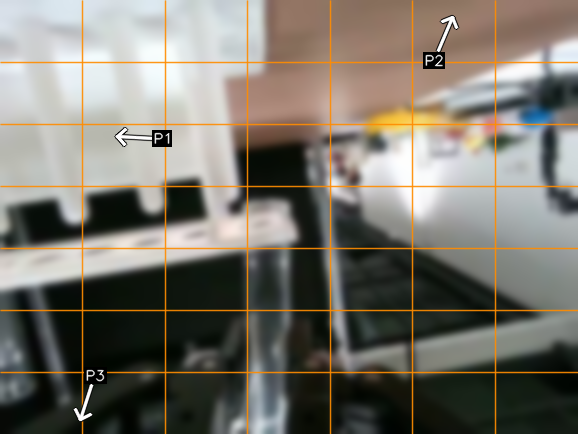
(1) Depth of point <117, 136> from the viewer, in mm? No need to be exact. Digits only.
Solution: 166
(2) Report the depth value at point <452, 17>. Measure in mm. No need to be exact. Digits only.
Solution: 189
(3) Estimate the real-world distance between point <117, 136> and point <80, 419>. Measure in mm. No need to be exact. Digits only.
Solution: 125
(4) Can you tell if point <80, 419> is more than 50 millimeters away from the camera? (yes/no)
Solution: yes
